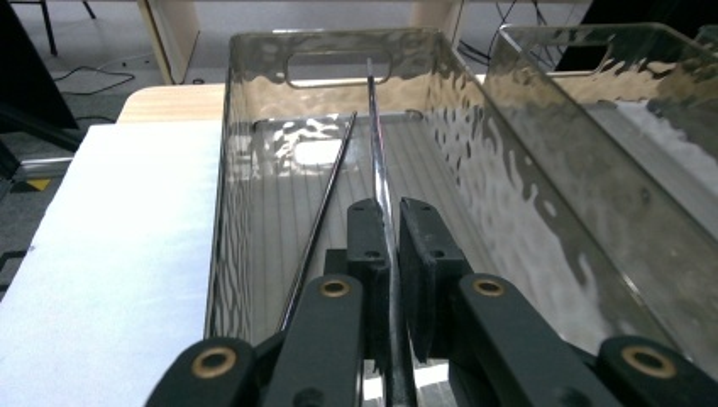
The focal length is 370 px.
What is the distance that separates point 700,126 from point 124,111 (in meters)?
0.502

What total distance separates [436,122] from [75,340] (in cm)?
27.2

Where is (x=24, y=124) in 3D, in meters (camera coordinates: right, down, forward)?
(-0.973, -0.231, 1.061)

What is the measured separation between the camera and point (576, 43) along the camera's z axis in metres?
0.314

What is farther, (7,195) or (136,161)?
(7,195)

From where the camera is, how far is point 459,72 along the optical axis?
25.2 cm

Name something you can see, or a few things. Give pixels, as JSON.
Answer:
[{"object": "thin dark metal chopstick", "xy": [378, 139]}]

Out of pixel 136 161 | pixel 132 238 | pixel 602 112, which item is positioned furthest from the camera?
pixel 602 112

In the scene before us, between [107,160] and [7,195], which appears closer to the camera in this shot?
[107,160]

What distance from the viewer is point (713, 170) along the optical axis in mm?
284

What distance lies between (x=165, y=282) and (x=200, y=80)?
1.665 m

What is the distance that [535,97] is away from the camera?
0.255 metres

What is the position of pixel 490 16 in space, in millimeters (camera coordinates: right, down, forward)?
(792, -1132, 2199)

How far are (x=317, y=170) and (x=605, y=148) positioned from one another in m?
0.184

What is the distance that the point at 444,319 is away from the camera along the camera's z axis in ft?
0.235

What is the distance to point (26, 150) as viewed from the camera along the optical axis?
1212 millimetres

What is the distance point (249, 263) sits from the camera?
8.49 inches

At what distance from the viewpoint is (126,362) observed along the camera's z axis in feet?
0.596
